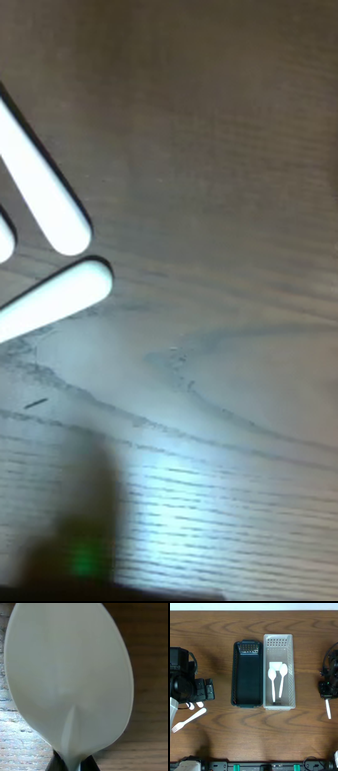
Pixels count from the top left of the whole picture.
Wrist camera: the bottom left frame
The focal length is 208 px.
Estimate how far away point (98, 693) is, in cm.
7.1
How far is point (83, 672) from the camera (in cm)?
6.7
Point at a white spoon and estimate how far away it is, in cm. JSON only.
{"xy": [68, 669], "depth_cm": 6.7}
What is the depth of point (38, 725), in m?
0.080
